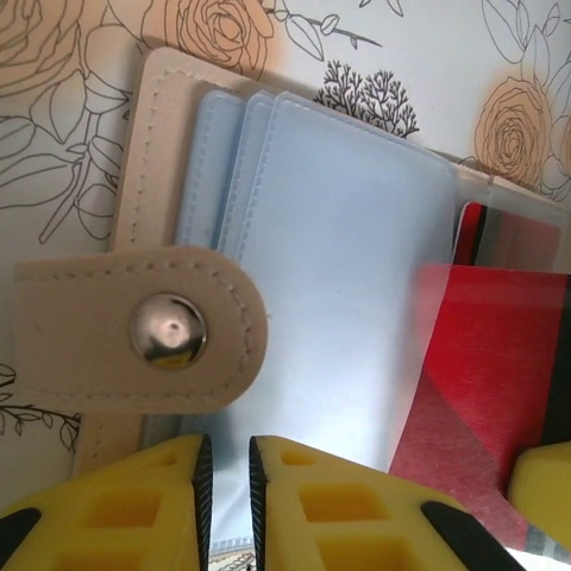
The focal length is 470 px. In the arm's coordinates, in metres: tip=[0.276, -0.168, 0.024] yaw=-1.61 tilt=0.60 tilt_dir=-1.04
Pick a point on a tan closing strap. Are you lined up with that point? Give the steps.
Tan closing strap: at (79, 359)
Going straight down, the gripper lands at: (223, 449)
Offset right in the image ≈ -0.030 m
Offset up in the image ≈ 0.028 m
Image right, in the arm's axes = (cos(yaw), sin(yaw)) = (cos(-1.61), sin(-1.61)) = (-0.039, -0.999)
Image up, in the arm's axes = (-sin(yaw), cos(yaw)) = (0.999, -0.039)
Move = offset right * image right + offset up * image up = -0.030 * (-0.039, -0.999) + 0.028 * (0.999, -0.039) = (0.029, 0.029) m
Target = tip + move = (0.276, -0.168) + (0.029, 0.029) = (0.305, -0.139) m
Length of the move = sqrt(0.029^2 + 0.029^2) = 0.041 m
Lined up (within 0.02 m)? 0.041 >= 0.02, so no
